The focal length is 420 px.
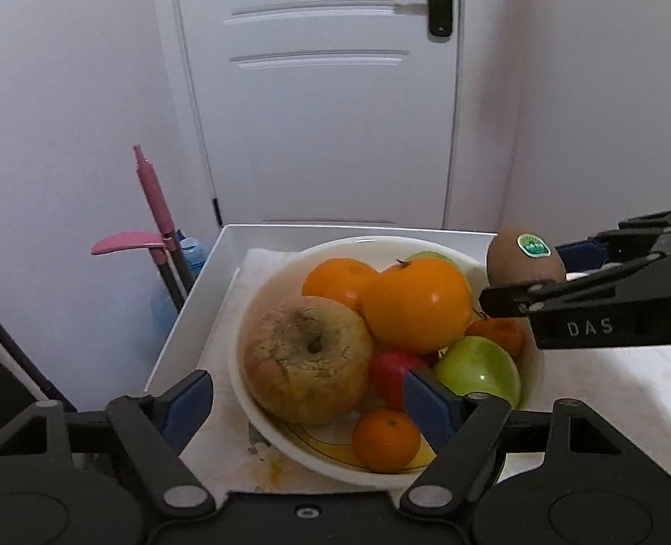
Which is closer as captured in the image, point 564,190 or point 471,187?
point 564,190

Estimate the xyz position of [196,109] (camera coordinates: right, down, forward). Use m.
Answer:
(-0.416, -0.499, 1.143)

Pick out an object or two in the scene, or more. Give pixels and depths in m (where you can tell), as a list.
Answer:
- shiny green apple (478, 370): 0.205 m
- glossy white bowl (236, 362)
- small mandarin (386, 440): 0.196 m

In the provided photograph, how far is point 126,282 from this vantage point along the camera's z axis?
0.944 m

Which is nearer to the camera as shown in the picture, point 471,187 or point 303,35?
point 303,35

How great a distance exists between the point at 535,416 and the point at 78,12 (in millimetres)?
981

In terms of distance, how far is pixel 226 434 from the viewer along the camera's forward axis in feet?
0.751

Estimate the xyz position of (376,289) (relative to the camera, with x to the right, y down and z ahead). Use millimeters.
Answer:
(22, 9, 221)

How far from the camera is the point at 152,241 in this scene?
477 millimetres

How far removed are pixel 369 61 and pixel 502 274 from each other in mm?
984

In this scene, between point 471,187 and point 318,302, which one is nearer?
point 318,302

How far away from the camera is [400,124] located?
3.739 feet

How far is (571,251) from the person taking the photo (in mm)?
229

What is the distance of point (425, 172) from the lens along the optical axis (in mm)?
1229

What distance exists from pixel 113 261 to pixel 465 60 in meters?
1.043

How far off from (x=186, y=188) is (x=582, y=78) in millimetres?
1158

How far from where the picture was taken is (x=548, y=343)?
0.531ft

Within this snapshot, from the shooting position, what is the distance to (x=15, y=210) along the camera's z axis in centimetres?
55.3
